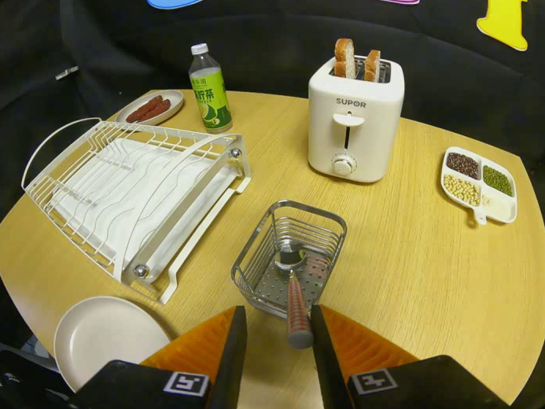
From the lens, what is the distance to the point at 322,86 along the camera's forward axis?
27.5 centimetres

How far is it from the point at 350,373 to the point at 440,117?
2.232 feet

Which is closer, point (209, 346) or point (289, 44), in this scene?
point (209, 346)

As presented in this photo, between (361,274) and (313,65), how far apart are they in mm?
554

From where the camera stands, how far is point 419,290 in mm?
243

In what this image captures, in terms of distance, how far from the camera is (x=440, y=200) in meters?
0.323

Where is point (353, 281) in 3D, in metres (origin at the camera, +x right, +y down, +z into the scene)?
(0.090, 0.098, 0.265)

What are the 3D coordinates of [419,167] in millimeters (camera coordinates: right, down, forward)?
(241, -71, 371)

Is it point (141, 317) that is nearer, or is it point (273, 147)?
point (141, 317)

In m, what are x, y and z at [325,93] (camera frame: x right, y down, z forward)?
(0.061, -0.150, 0.274)

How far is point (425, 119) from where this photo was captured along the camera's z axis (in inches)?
21.29

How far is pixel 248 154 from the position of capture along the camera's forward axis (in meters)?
0.434

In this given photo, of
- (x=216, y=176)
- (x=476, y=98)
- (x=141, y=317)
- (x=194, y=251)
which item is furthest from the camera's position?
(x=476, y=98)

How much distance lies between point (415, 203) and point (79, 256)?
1.723ft

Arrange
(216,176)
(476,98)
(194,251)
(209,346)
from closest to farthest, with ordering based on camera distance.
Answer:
(209,346)
(194,251)
(216,176)
(476,98)

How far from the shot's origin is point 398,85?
0.265 meters

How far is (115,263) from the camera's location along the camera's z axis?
0.200m

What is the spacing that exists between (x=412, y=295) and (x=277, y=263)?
160mm

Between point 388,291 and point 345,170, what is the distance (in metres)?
0.186

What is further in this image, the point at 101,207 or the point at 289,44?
the point at 289,44

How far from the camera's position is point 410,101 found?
1.708ft

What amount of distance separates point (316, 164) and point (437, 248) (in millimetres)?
216

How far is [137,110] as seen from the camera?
59.2cm
